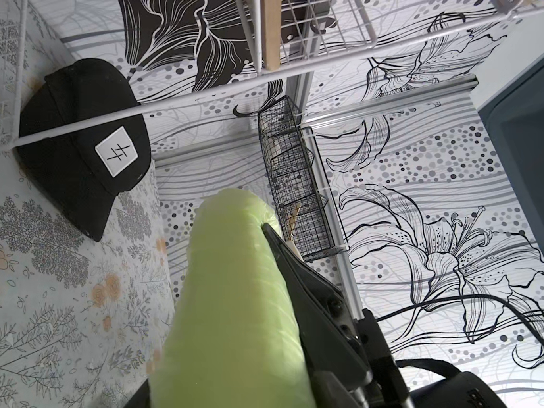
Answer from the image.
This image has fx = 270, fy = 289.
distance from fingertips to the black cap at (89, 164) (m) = 0.340
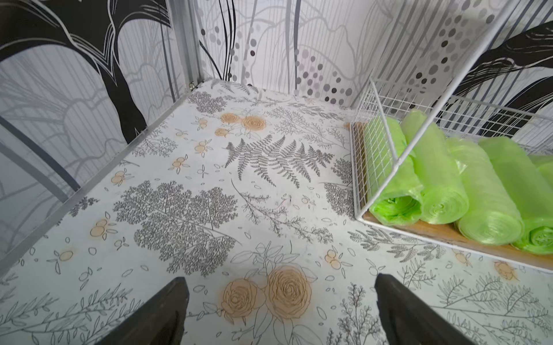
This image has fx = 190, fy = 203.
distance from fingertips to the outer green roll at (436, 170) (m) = 0.201
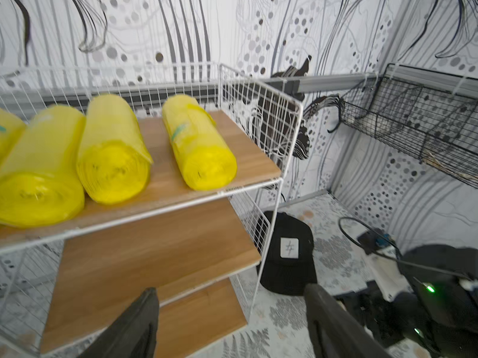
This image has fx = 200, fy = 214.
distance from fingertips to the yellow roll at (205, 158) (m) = 0.104
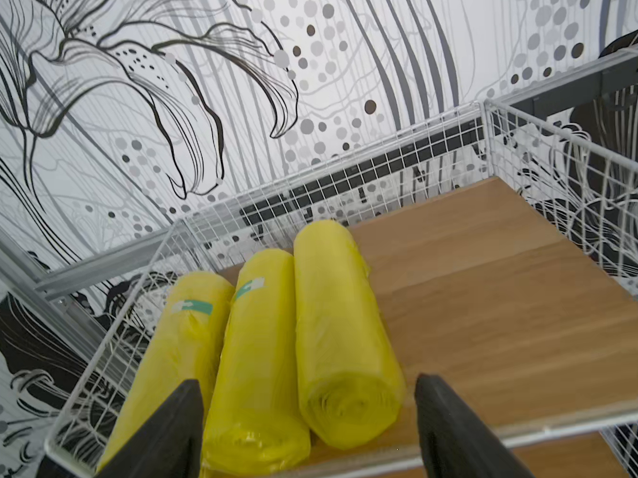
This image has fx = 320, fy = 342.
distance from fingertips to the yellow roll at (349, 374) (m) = 0.057
